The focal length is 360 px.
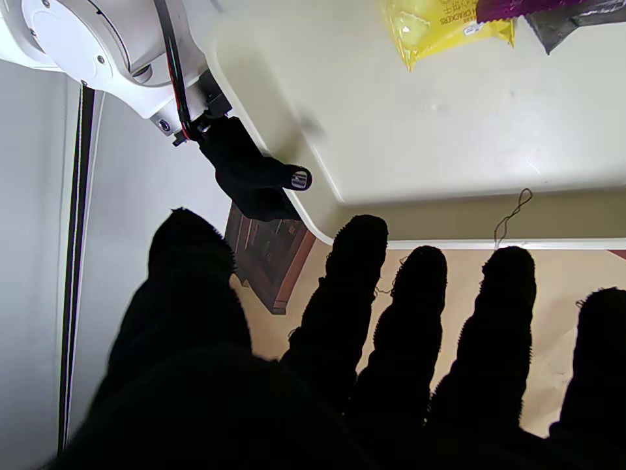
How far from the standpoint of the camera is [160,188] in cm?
106.6

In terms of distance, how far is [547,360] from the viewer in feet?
2.184

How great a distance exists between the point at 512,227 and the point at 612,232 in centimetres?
6.6

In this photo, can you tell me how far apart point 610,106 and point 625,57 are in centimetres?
3.2

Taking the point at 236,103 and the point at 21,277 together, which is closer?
the point at 236,103

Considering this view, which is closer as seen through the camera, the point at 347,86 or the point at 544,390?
the point at 347,86

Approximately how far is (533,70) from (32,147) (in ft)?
3.220

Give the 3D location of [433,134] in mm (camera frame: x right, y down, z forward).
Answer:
(101, -83, 289)

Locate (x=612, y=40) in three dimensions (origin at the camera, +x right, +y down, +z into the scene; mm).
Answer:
(177, -115, 194)

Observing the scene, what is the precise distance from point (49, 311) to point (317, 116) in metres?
1.033

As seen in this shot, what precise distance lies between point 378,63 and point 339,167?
0.107m

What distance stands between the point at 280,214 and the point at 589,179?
0.274m

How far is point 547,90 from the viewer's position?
22.8 centimetres

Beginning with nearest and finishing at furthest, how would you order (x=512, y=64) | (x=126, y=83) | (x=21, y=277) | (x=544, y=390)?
(x=512, y=64)
(x=126, y=83)
(x=544, y=390)
(x=21, y=277)

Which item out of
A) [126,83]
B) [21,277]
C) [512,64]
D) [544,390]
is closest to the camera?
[512,64]

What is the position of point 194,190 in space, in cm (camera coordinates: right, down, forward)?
(-35.8, -13.5, 112.3)

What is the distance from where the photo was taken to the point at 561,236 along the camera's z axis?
0.838 ft

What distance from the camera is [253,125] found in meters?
0.302

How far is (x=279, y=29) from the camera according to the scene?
10.88 inches

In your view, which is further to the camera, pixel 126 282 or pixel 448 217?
pixel 126 282

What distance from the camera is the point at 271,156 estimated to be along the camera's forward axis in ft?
1.043

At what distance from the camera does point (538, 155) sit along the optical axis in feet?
0.861

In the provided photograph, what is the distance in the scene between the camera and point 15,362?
1003mm
